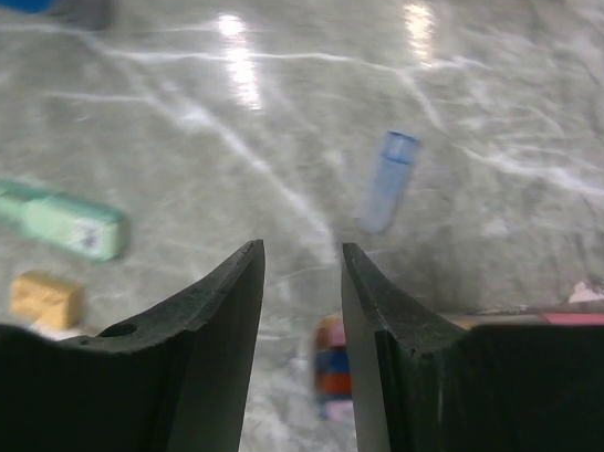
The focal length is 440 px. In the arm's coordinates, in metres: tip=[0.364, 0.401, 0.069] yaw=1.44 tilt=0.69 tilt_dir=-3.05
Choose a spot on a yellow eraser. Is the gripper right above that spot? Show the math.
Yellow eraser: at (45, 298)
Spot straight below the gripper: (325, 215)
Error right in the image: about -0.146 m
Error up in the image: about -0.049 m
Image right, in the arm's axes = (cos(yaw), sin(yaw)) = (cos(1.44), sin(1.44)) = (0.130, 0.991)
Image up, in the arm's axes = (-sin(yaw), cos(yaw)) = (-0.991, 0.130)
Move = error right * image right + error up * image up = -0.146 * (0.130, 0.991) + (-0.049) * (-0.991, 0.130) = (0.030, -0.151) m
Goal = tip + move = (0.364, 0.401) + (0.030, -0.151) = (0.394, 0.250) m
Distance to move = sqrt(0.030^2 + (-0.151)^2) = 0.154 m
Lined up (within 0.02 m)? 0.154 >= 0.02, so no
